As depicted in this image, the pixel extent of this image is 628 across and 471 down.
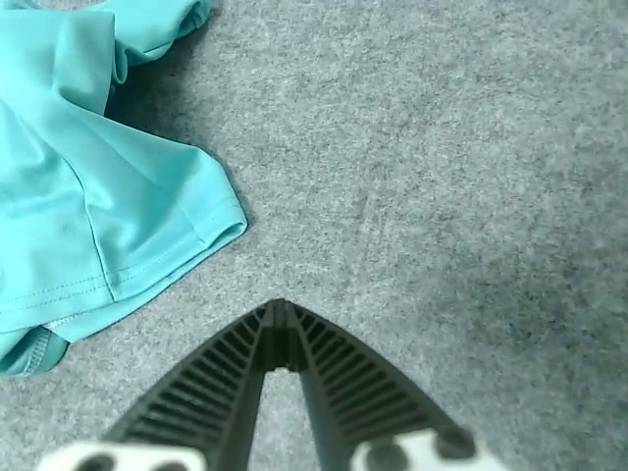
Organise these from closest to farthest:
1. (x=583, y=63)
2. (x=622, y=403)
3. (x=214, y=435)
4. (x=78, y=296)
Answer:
(x=214, y=435) < (x=622, y=403) < (x=583, y=63) < (x=78, y=296)

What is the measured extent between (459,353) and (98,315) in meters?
0.196

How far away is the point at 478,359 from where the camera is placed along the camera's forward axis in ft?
0.674

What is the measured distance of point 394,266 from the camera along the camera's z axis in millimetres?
224

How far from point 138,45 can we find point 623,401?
305 mm

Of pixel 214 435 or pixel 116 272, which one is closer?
pixel 214 435

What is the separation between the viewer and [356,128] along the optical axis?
0.810 feet

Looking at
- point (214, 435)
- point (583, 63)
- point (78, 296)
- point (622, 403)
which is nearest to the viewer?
point (214, 435)

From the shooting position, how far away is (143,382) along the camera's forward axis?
245 mm

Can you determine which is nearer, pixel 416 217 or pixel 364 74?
pixel 416 217

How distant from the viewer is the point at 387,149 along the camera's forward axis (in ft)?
0.786

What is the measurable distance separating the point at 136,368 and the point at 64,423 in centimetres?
5.4

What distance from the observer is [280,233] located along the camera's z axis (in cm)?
24.5

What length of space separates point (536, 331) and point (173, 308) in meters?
0.187

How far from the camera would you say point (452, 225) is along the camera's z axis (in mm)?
222

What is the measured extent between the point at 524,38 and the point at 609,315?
0.479 feet

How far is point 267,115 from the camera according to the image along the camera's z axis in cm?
26.4

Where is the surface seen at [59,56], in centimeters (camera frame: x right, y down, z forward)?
(-12.2, -8.7, 21.5)

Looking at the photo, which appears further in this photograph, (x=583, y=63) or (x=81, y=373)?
(x=81, y=373)

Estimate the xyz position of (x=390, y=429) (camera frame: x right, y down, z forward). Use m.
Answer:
(0.014, 0.036, 0.082)

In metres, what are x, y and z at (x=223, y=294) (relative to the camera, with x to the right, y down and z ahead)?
(-0.049, 0.032, 0.245)

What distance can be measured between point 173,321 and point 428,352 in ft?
0.456

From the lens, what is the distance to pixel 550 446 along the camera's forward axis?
0.191 meters
